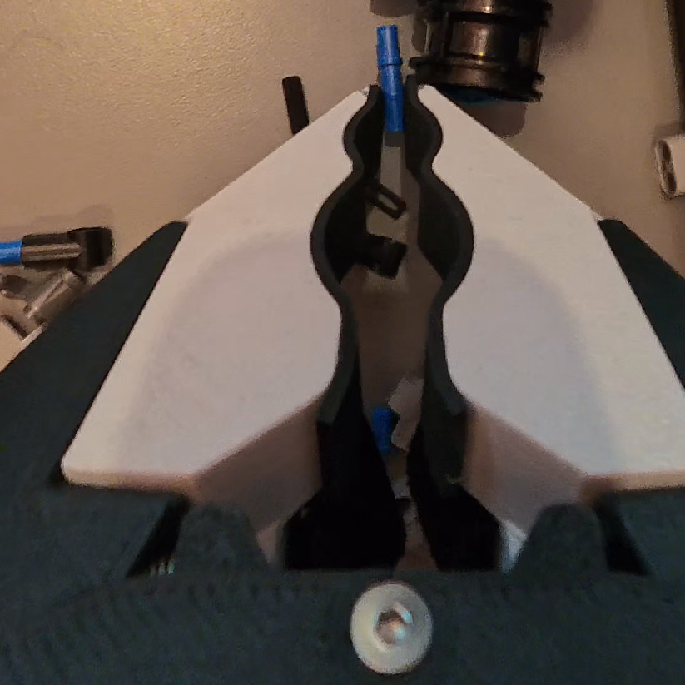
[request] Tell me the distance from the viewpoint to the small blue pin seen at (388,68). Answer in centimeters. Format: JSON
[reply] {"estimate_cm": 13.6}
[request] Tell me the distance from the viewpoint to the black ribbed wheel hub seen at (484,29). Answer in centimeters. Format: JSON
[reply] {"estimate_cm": 12.3}
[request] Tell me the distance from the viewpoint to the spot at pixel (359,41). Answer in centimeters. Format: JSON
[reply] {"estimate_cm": 14.6}
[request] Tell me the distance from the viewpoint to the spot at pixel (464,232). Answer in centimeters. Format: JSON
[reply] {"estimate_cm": 9.2}
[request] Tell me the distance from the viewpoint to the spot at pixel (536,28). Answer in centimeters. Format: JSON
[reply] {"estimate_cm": 12.6}
